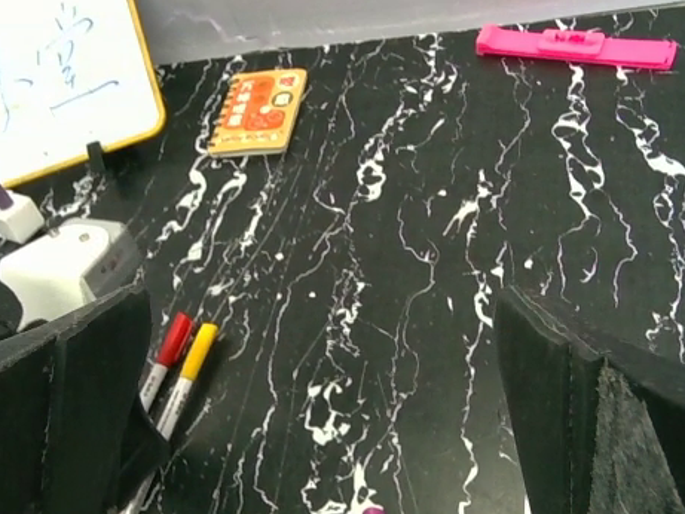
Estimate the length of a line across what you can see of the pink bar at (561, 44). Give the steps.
Actual span ≈ 15.7 cm
Edges: (478, 37), (673, 54)
Apparent span = √((673 − 478)² + (54 − 37)²) = 196 px
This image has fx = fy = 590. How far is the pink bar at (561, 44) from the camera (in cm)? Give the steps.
Depth = focal length × actual span ÷ apparent span = 590 × 15.7 ÷ 196 = 47.3 cm
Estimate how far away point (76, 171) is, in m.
0.602
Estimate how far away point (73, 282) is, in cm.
27.3
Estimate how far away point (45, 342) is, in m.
0.098
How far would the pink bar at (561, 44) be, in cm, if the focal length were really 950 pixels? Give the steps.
Depth = focal length × actual span ÷ apparent span = 950 × 15.7 ÷ 196 = 76.1 cm
